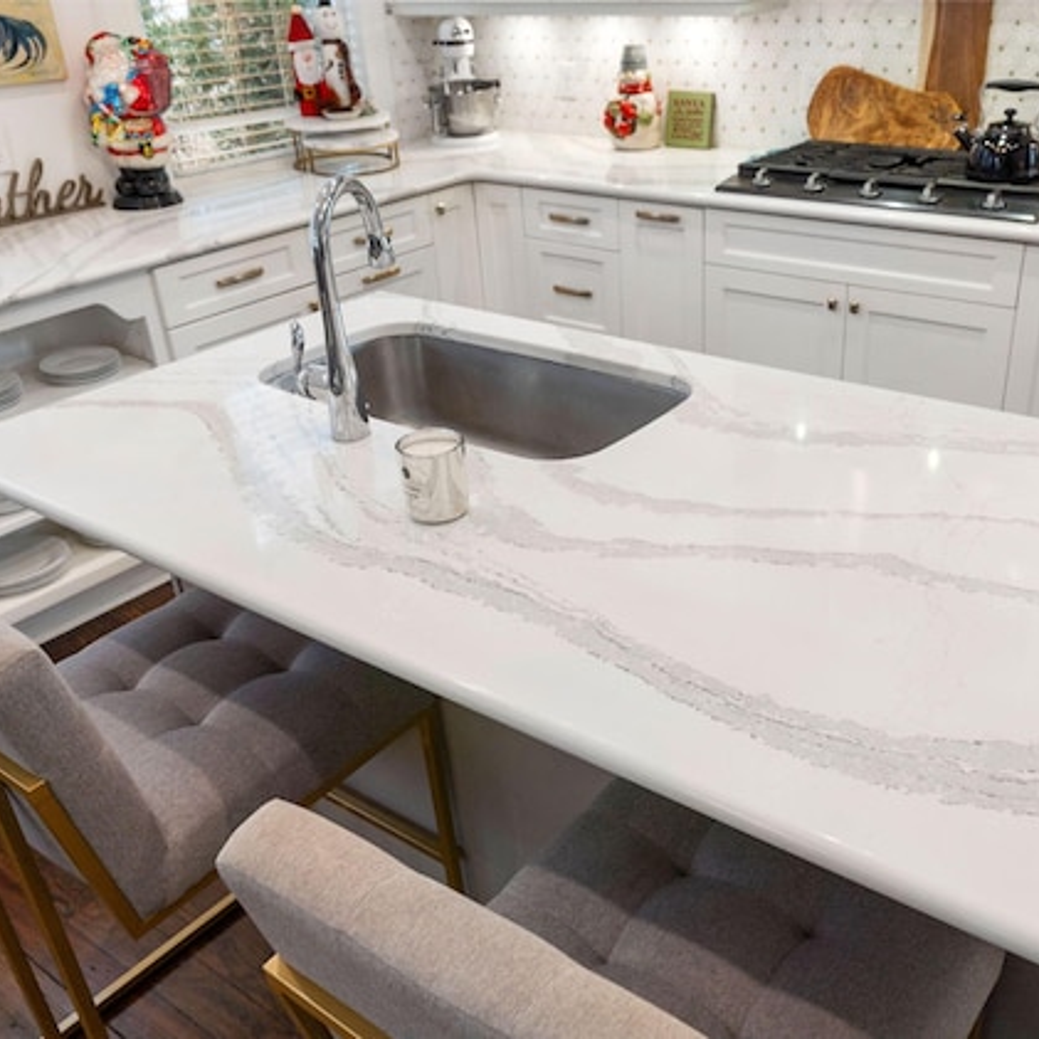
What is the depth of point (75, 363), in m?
2.881
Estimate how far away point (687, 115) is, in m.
3.840
